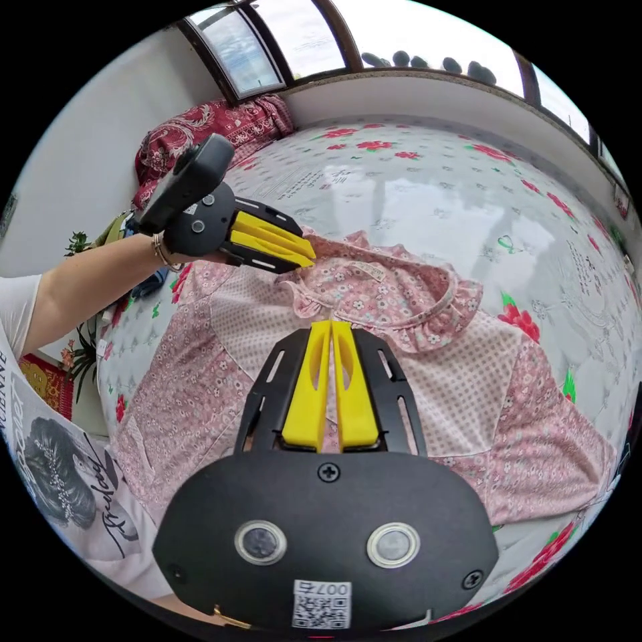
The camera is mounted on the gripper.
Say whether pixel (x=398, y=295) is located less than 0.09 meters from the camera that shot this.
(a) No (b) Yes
(a) No
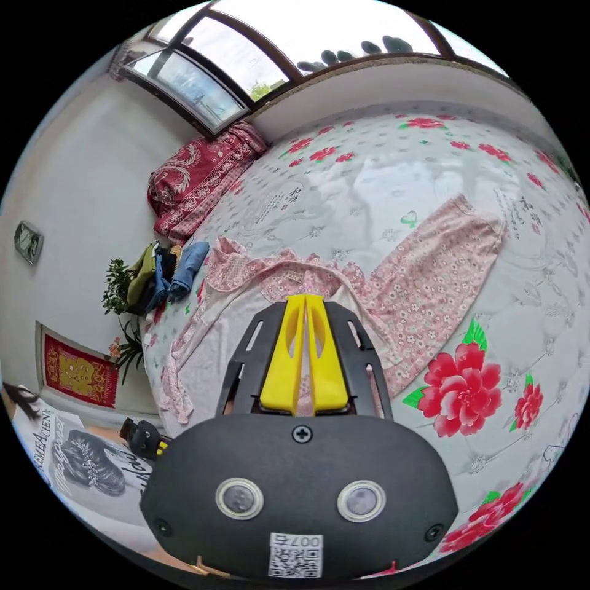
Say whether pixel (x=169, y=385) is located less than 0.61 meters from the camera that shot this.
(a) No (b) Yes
(b) Yes
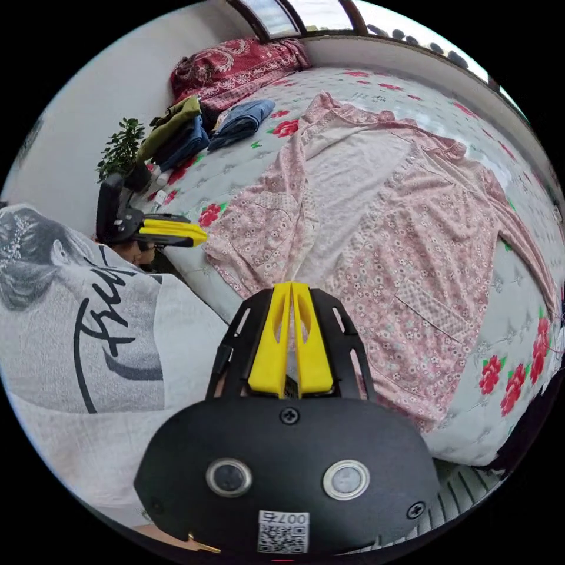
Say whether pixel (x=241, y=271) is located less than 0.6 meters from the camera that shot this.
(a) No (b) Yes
(b) Yes
